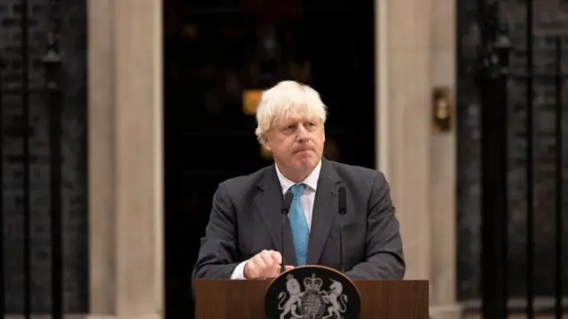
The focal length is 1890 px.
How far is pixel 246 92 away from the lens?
11297 mm

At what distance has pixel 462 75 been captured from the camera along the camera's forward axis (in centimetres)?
1068

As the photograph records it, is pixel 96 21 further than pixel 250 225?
Yes

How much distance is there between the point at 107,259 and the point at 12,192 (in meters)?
0.67

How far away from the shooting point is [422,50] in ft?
34.4

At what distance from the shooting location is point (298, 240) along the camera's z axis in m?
5.46

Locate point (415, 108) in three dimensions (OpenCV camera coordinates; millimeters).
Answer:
(733, -284, 10508)

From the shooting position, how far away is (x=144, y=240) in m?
10.6

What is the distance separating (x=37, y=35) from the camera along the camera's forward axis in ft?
35.0

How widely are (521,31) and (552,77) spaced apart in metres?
0.33

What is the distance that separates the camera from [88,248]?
1064 centimetres

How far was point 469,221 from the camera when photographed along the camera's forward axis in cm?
1076

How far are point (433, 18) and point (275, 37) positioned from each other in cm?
117

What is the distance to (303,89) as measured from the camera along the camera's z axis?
17.9 ft

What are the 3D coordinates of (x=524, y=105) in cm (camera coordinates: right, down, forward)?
(136, -31, 1072)

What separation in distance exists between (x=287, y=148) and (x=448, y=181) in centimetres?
529

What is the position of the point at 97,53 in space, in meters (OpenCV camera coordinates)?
(-1.04, -0.59, 10.48)

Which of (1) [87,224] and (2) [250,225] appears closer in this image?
(2) [250,225]

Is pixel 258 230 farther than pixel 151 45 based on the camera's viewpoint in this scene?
No

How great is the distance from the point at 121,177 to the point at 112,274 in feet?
1.85

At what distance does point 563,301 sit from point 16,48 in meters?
3.43
